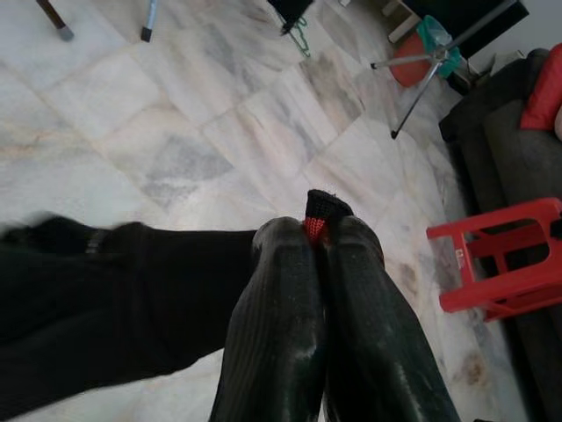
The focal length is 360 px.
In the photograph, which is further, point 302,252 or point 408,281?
point 408,281

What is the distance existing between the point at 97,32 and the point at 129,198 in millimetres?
432

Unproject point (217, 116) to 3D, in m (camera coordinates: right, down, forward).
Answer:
(-0.185, -0.259, 0.974)

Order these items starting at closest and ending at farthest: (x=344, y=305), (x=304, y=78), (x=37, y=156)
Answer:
1. (x=344, y=305)
2. (x=37, y=156)
3. (x=304, y=78)

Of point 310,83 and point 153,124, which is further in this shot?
point 310,83

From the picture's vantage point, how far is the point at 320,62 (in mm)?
1395

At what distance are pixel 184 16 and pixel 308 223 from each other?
1160 mm

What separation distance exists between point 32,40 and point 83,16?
0.147 metres

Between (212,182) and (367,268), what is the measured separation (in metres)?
0.845

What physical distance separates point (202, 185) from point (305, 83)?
63.9 cm

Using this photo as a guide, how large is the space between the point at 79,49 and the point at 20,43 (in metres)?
0.108

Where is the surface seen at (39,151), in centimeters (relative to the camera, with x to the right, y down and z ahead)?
(-47.1, -11.4, 68.0)

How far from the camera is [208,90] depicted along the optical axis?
0.989 meters

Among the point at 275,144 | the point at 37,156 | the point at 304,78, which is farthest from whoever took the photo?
the point at 304,78

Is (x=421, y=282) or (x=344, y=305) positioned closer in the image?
(x=344, y=305)

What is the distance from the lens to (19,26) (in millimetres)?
753

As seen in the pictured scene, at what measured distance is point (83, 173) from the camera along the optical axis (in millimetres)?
714

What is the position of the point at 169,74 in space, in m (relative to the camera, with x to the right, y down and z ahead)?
(-0.302, -0.359, 0.931)

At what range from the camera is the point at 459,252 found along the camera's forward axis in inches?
51.09

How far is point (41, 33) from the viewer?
2.538 ft

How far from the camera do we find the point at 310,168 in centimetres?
112.1

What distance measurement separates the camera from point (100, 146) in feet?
2.478

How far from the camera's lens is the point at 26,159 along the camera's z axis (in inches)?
26.00
